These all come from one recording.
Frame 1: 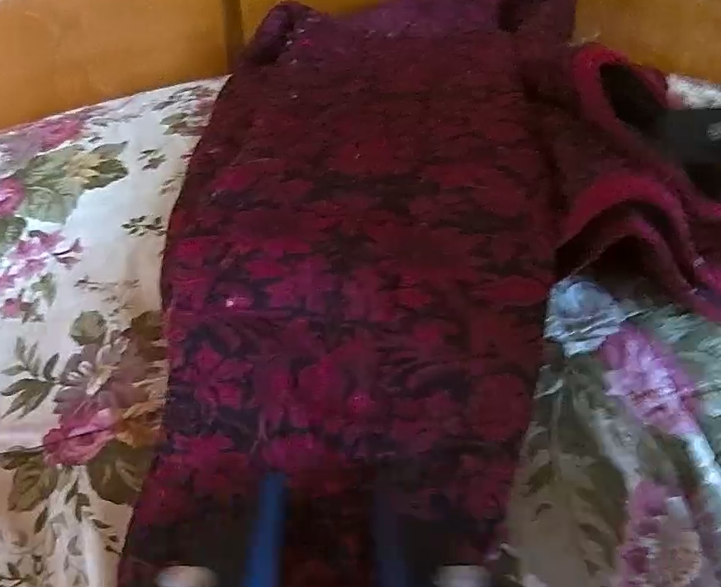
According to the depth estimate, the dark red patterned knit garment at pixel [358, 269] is 0.140 m from the camera.
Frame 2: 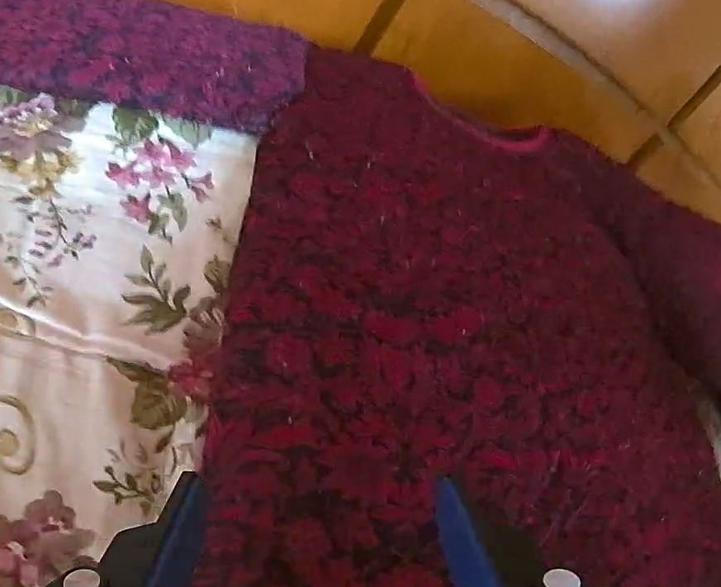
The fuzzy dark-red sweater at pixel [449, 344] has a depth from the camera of 0.233 m.
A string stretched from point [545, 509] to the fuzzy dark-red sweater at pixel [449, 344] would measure 0.088 m.
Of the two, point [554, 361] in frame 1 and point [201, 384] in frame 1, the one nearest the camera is point [201, 384] in frame 1.
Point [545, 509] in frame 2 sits 0.203 m from the camera.
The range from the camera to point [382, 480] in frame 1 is 0.111 m.
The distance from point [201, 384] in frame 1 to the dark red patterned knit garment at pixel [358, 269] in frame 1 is 0.053 m.
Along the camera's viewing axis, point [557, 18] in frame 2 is 0.506 m out.
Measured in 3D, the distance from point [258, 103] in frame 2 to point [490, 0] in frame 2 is 0.359 m.
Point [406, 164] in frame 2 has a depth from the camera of 0.319 m.
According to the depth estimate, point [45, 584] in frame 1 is 0.104 m from the camera.
